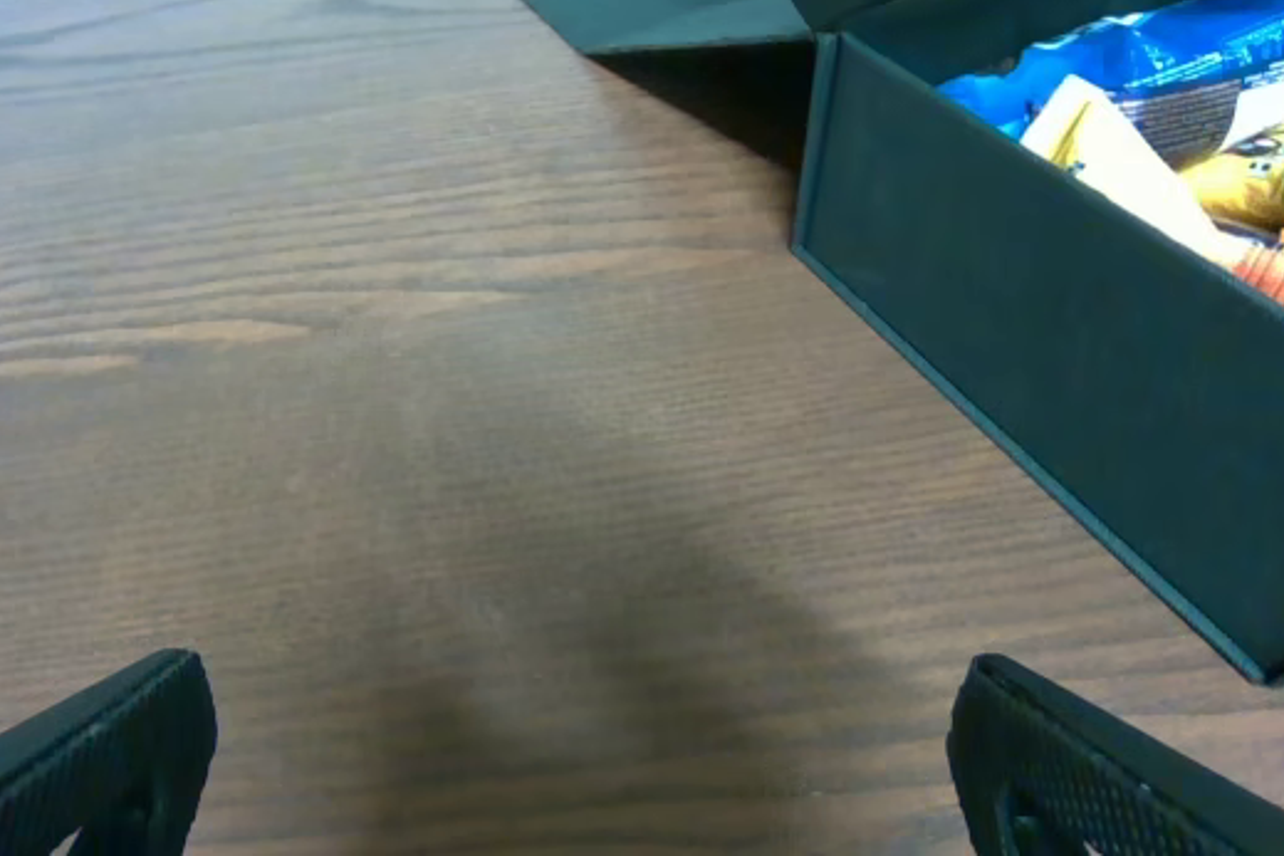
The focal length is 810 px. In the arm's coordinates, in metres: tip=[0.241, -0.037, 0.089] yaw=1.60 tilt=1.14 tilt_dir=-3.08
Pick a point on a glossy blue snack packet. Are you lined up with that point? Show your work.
Glossy blue snack packet: pixel (1193, 40)
Where the gripper would land, going straight down: below the image
Error right in the image: about 0.205 m
Error up in the image: about 0.233 m
Image right, in the arm's axes = (cos(yaw), sin(yaw)) = (cos(1.60), sin(1.60)) = (-0.029, 1.000)
Image up, in the arm's axes = (-sin(yaw), cos(yaw)) = (-1.000, -0.029)
Move = error right * image right + error up * image up = 0.205 * (-0.029, 1.000) + 0.233 * (-1.000, -0.029) = (-0.239, 0.198) m
Target = tip + move = (0.241, -0.037) + (-0.239, 0.198) = (0.002, 0.161) m
Distance to move = sqrt((-0.239)^2 + 0.198^2) = 0.310 m
Lined up (within 0.02 m)? 0.310 >= 0.02, so no
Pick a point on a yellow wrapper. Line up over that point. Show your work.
Yellow wrapper: pixel (1280, 184)
Where the gripper would land, going straight down: below the image
Error right in the image: about 0.213 m
Error up in the image: about 0.177 m
Image right, in the arm's axes = (cos(yaw), sin(yaw)) = (cos(1.60), sin(1.60)) = (-0.029, 1.000)
Image up, in the arm's axes = (-sin(yaw), cos(yaw)) = (-1.000, -0.029)
Move = error right * image right + error up * image up = 0.213 * (-0.029, 1.000) + 0.177 * (-1.000, -0.029) = (-0.183, 0.208) m
Target = tip + move = (0.241, -0.037) + (-0.183, 0.208) = (0.058, 0.171) m
Distance to move = sqrt((-0.183)^2 + 0.208^2) = 0.277 m
Lined up before the move (within 0.02 m)? 0.277 >= 0.02, so no
